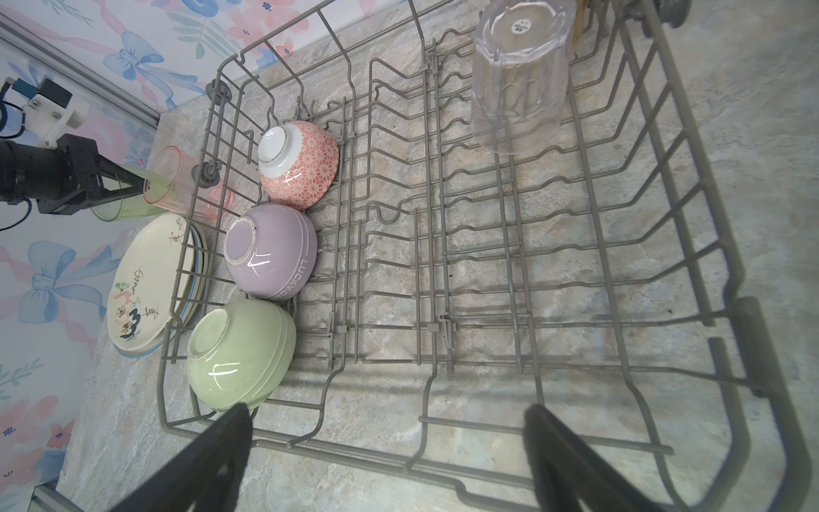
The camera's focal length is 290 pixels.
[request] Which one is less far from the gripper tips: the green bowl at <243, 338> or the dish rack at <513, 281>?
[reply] the dish rack
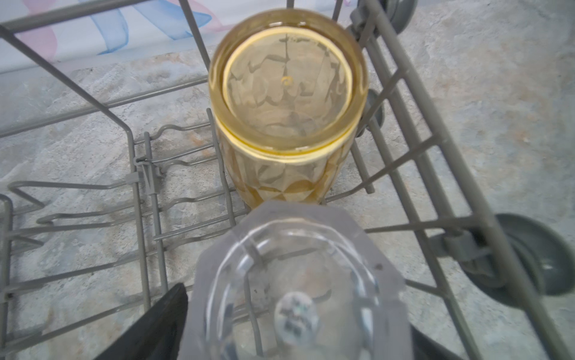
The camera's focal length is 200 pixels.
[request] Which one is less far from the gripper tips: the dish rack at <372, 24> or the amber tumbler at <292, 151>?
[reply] the amber tumbler
